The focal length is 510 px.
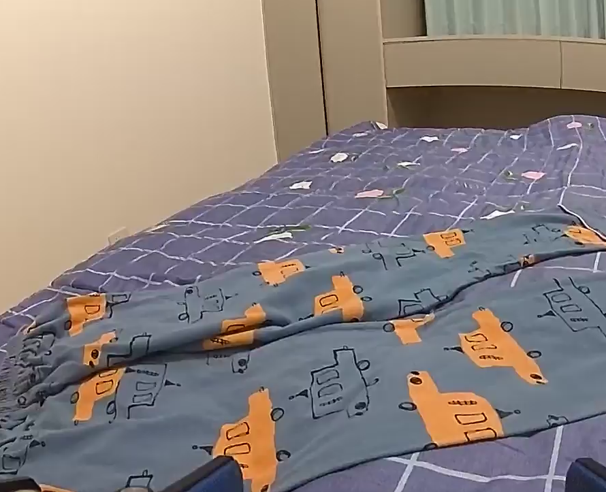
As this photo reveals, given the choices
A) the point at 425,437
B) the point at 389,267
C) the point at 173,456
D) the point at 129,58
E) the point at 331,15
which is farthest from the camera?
the point at 331,15

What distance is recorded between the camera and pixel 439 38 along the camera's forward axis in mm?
1819

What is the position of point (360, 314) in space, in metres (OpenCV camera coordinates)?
(0.046, 0.055, 0.399)

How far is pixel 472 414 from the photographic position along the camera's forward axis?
0.251m

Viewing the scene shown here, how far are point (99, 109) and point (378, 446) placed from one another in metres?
1.595

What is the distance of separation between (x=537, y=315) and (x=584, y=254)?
142mm

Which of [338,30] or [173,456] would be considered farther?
[338,30]

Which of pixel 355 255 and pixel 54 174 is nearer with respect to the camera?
pixel 355 255

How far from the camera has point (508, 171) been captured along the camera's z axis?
861 millimetres

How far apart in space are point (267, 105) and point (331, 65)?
34.9cm

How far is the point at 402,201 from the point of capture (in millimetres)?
725

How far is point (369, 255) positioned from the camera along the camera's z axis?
52.3 cm

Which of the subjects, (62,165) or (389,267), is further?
(62,165)

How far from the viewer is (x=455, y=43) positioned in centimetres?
178.8

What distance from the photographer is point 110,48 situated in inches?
60.77

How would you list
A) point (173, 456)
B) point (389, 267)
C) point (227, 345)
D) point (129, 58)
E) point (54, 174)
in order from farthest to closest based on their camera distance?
point (129, 58) → point (54, 174) → point (389, 267) → point (227, 345) → point (173, 456)

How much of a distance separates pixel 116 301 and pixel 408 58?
1.708m

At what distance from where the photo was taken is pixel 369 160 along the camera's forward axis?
106.4 cm

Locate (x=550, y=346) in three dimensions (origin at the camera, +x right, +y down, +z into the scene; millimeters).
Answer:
(164, 64, 304)

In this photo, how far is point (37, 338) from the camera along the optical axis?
468mm

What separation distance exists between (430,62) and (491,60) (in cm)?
24.2

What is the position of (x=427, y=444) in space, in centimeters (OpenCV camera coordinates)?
(6.1, 9.9, 23.4)

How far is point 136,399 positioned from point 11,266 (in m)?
1.225
